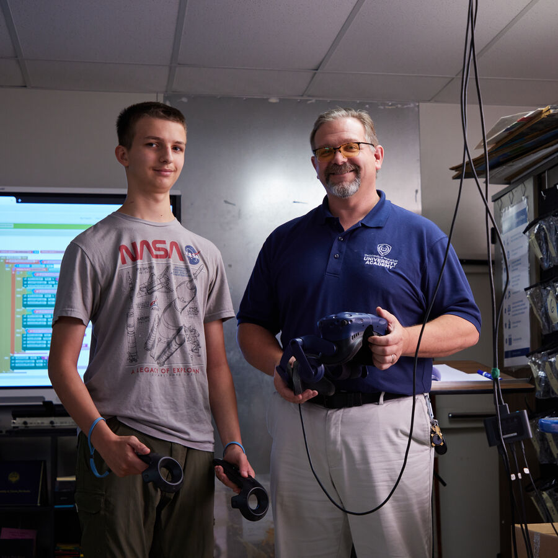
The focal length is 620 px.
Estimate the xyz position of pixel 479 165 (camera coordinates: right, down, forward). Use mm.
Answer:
(934, -530, 2869)

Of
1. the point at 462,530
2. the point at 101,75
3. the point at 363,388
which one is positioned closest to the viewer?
the point at 363,388

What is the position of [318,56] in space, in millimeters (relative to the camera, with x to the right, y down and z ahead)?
(193, -1091, 3016)

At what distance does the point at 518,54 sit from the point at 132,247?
2.42 meters

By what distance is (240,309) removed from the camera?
1.86m

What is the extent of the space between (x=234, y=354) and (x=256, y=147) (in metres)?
1.16

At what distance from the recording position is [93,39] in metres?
2.80

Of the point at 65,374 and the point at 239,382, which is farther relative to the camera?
the point at 239,382

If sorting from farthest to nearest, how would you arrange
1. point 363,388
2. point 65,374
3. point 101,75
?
point 101,75
point 363,388
point 65,374

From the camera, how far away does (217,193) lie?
134 inches

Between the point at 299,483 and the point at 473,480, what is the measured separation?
146 centimetres

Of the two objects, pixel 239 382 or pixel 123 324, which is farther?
pixel 239 382

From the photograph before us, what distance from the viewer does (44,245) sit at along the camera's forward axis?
9.64 feet

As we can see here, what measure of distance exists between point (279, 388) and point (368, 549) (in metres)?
0.47

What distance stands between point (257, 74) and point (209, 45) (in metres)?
0.38

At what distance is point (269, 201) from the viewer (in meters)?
3.43

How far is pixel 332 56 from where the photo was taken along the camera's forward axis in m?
3.03

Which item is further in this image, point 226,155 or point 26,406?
point 226,155

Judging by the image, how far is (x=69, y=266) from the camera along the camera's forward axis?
135cm

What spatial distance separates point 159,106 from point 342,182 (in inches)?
20.9

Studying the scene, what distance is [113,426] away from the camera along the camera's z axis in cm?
130

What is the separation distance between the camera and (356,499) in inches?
60.1

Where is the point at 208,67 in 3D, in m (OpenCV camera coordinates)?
(-0.36, -1.07, 3.12)
